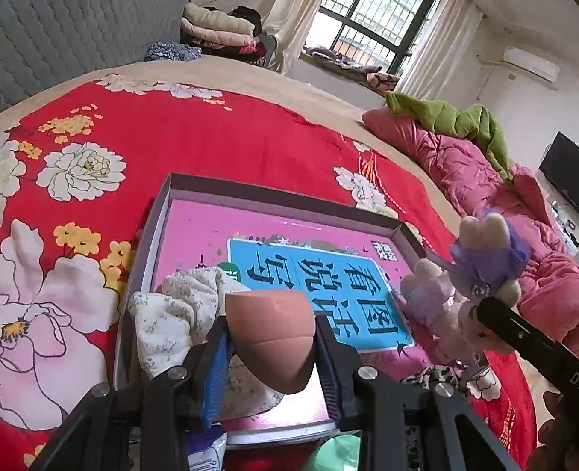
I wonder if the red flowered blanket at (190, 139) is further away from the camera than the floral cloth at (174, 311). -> yep
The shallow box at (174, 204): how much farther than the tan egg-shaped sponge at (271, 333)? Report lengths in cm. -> 13.9 centimeters
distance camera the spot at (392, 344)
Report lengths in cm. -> 20.4 centimeters
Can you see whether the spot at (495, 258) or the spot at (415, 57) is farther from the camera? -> the spot at (415, 57)
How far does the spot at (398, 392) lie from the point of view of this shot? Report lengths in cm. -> 6.1 centimeters
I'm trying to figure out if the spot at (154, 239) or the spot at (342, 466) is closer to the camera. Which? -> the spot at (342, 466)
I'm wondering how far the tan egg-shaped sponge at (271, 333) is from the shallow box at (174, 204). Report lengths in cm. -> 18.6 centimeters
